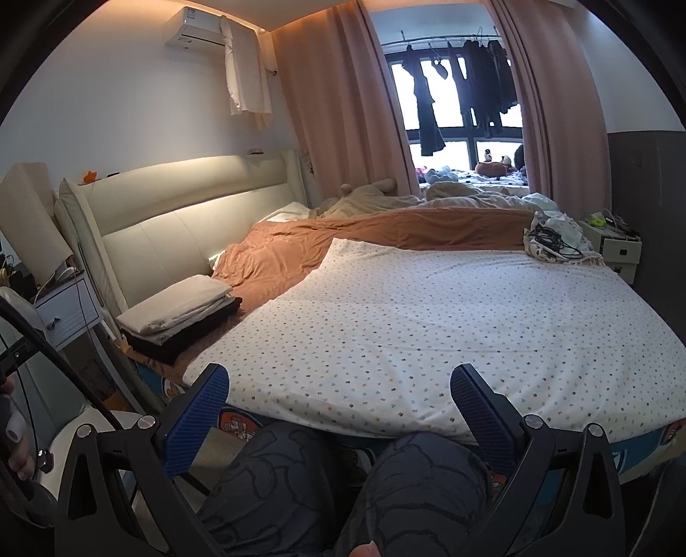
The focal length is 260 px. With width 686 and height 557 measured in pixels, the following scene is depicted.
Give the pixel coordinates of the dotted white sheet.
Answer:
(428, 325)

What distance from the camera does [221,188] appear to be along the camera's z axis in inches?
58.94

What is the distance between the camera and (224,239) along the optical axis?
58.06 inches

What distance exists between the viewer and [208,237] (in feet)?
4.490

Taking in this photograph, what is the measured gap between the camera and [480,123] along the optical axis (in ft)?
5.521

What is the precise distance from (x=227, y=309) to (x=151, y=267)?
64.3cm

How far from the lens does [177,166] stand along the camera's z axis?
3.819ft

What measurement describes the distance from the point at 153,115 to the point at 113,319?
1.081 m

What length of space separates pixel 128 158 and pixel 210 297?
98.0cm

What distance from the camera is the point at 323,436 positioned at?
388mm

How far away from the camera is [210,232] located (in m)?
1.384

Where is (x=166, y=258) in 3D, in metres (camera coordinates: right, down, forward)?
(-0.831, -0.151, 1.097)

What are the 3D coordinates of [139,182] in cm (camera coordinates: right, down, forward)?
(-96.0, -50.9, 95.7)

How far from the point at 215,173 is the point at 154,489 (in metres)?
1.742

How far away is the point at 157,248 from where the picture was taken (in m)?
1.052
